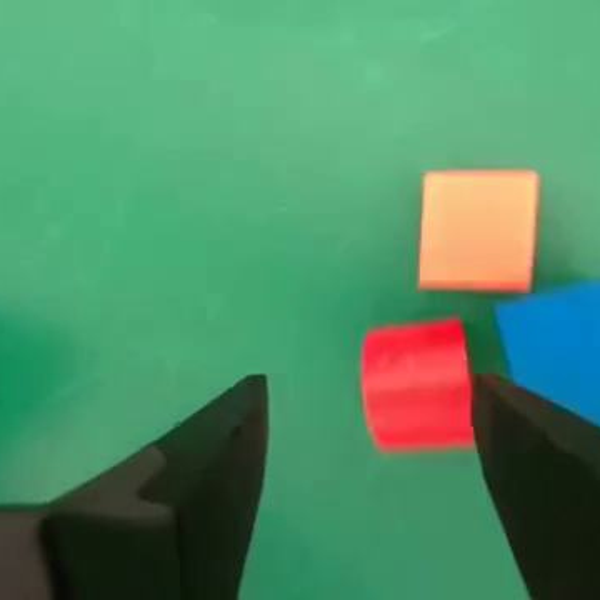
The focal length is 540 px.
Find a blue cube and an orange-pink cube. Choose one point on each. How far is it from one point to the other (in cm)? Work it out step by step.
Blue cube: at (572, 349), depth: about 13.3 cm
Orange-pink cube: at (477, 229), depth: about 14.5 cm
Offset in the image plane: about 3.7 cm
Depth offset = 14.5 - 13.3 = 1.2 cm
Total distance = sqrt(offset in the image plane^2 + depth offset^2) = sqrt(3.7^2 + 1.2^2) = 3.9 cm
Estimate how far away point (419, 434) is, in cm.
15.0
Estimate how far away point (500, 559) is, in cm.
17.2
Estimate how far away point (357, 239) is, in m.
0.170
